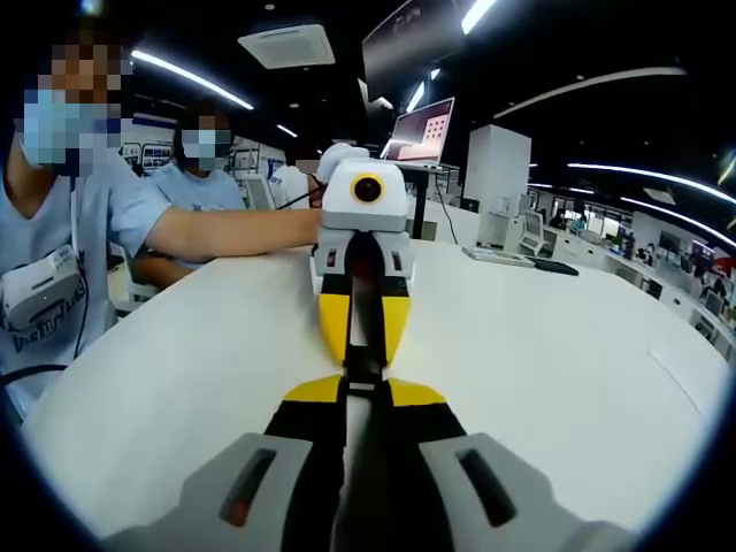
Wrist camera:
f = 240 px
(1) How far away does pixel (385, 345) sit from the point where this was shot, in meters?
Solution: Approximately 0.145 m.
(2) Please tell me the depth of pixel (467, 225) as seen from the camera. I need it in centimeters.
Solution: I'd estimate 181.1 cm.
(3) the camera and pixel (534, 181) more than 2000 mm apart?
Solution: yes
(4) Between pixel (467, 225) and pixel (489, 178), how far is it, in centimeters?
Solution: Looks like 292.3 cm.
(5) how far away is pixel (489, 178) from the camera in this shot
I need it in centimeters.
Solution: I'd say 389.4 cm.
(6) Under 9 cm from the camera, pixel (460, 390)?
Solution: no
